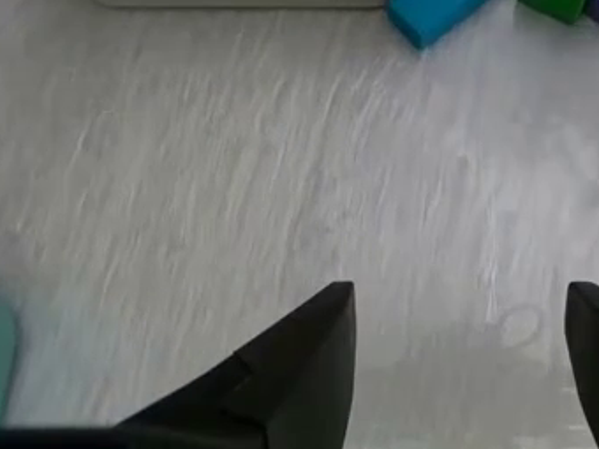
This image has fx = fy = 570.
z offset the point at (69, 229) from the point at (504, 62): 40 millimeters
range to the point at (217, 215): 273 millimeters
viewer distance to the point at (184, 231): 275 millimeters
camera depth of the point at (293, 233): 261 millimeters
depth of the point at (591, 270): 221 millimeters
